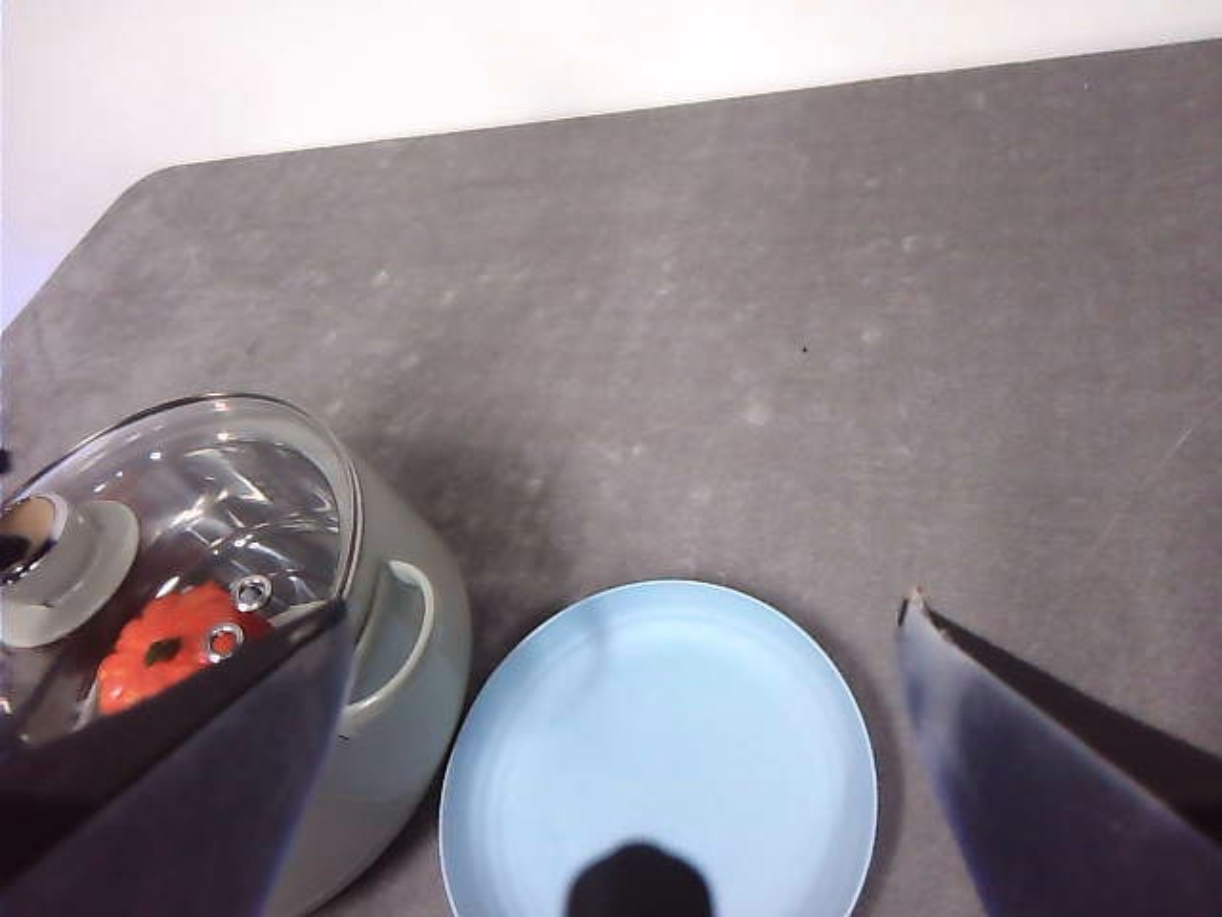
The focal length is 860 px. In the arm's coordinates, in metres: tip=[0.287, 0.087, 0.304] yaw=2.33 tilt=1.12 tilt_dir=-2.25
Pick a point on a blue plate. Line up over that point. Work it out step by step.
Blue plate: pixel (673, 717)
Spot straight below the gripper: below the picture
Error right in the picture ≈ -0.045 m
Error up in the picture ≈ 0.116 m
Picture right, in the arm's axes = (cos(yaw), sin(yaw)) = (cos(2.33), sin(2.33)) = (-0.688, 0.725)
Picture up, in the arm's axes = (-sin(yaw), cos(yaw)) = (-0.725, -0.688)
Move = error right × picture right + error up × picture up = -0.045 × (-0.688, 0.725) + 0.116 × (-0.725, -0.688) = (-0.053, -0.112) m
New position = tip + move = (0.287, 0.087) + (-0.053, -0.112) = (0.234, -0.025) m
Length of the move = √((-0.053)² + (-0.112)²) = 0.124 m
Lined up before moving (within 0.02 m)? 0.124 ≥ 0.02, so no
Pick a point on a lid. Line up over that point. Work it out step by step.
Lid: pixel (197, 524)
Spot straight below the gripper: below the picture
Error right in the picture ≈ -0.291 m
Error up in the picture ≈ 0.216 m
Picture right, in the arm's axes = (cos(yaw), sin(yaw)) = (cos(2.33), sin(2.33)) = (-0.688, 0.725)
Picture up, in the arm's axes = (-sin(yaw), cos(yaw)) = (-0.725, -0.688)
Move = error right × picture right + error up × picture up = -0.291 × (-0.688, 0.725) + 0.216 × (-0.725, -0.688) = (0.044, -0.360) m
New position = tip + move = (0.287, 0.087) + (0.044, -0.360) = (0.331, -0.273) m
Length of the move = √(0.044² + (-0.360)²) = 0.363 m
Lined up before moving (within 0.02 m)? 0.363 ≥ 0.02, so no
